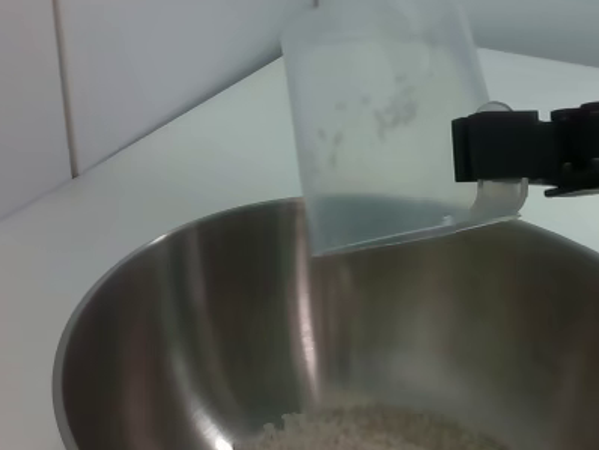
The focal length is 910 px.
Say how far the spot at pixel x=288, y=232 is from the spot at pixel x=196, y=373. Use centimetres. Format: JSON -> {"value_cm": 7.2}
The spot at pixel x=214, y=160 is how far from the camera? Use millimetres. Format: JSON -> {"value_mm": 632}
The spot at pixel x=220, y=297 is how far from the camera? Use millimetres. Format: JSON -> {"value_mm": 382}
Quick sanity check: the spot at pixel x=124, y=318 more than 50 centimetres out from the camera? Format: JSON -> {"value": false}
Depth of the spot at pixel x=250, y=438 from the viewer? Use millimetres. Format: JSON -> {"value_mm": 385}
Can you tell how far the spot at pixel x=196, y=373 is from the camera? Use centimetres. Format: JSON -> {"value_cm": 37.3}
